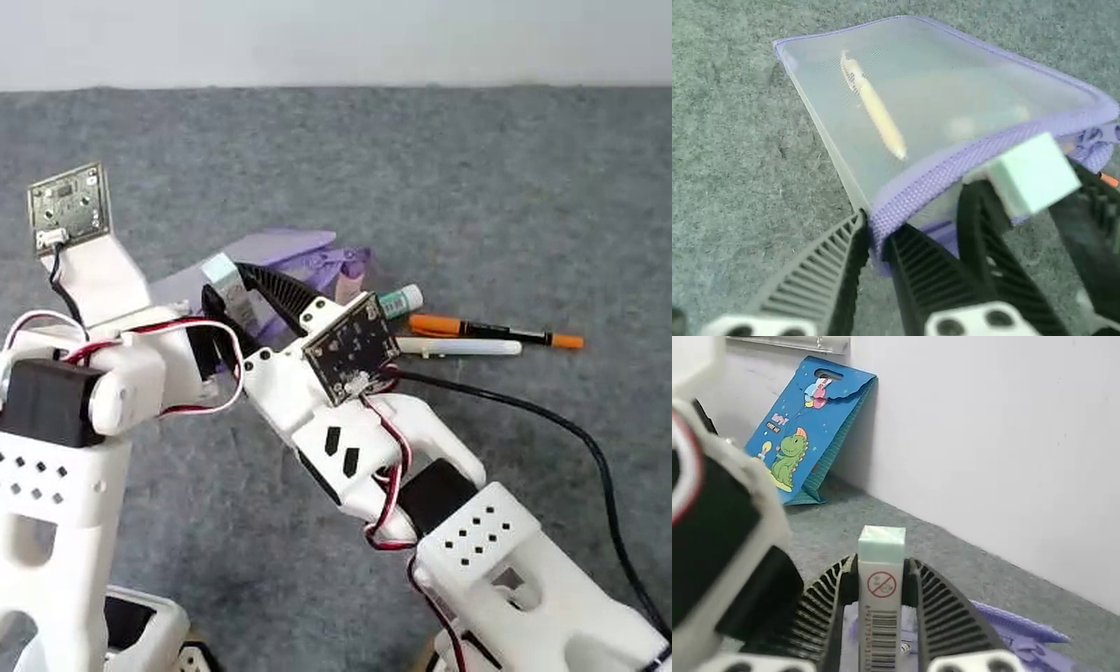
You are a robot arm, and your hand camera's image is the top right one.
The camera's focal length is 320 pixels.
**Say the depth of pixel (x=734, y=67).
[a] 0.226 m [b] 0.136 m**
a

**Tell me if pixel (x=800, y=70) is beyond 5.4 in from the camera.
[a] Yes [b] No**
a

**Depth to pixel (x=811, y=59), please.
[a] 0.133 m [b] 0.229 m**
b

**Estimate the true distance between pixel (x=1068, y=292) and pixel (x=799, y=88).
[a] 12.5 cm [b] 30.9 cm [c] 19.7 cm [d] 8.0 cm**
b

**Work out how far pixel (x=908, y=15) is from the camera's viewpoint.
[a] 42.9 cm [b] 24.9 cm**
b

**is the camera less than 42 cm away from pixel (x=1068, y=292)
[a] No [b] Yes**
b

